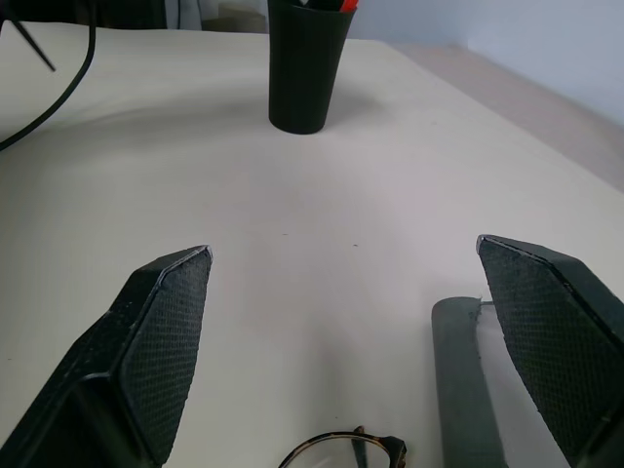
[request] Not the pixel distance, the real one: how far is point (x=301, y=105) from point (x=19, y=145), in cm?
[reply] Roughly 24.3 cm.
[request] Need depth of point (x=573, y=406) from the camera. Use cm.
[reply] Maybe 6.6 cm.
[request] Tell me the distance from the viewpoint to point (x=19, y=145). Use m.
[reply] Close to 0.309 m.
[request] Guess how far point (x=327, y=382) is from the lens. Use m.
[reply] The camera is 0.188 m from point (x=327, y=382).
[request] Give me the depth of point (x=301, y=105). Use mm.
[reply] 369 mm.
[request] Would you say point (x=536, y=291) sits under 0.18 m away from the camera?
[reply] yes
